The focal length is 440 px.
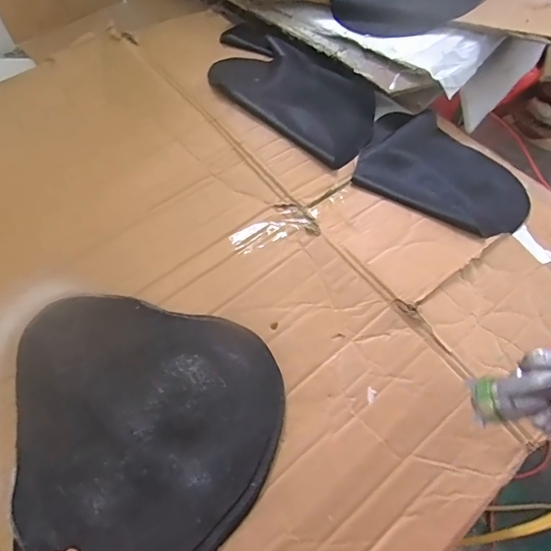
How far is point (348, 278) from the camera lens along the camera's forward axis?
65.7 centimetres

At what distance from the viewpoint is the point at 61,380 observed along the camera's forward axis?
58.8 cm

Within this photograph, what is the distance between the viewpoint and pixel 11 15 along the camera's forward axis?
928 mm

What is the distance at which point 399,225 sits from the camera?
0.70 meters

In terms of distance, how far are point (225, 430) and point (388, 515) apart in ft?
0.70

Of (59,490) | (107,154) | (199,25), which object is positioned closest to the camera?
(59,490)

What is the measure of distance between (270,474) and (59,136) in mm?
661

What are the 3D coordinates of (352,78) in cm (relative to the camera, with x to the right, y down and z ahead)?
(15.1, -38.8, 83.4)

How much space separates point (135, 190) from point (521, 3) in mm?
817

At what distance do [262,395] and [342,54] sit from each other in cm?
66.5

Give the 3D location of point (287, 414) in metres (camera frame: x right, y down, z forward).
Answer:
(0.015, 0.175, 0.584)

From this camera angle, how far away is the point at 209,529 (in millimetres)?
534

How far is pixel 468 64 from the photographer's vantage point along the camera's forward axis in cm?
81.6

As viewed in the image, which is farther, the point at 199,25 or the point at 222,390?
the point at 199,25

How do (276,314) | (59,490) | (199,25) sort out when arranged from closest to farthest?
(59,490) → (276,314) → (199,25)

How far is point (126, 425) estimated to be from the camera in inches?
22.39

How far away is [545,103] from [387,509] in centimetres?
153.9

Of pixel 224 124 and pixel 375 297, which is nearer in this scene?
pixel 375 297

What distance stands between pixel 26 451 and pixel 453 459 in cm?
51.4

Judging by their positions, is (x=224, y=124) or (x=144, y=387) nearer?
(x=144, y=387)

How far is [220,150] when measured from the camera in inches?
30.10

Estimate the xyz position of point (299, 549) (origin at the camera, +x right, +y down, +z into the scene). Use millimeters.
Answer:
(27, 303, 527)

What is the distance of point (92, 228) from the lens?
27.72 inches
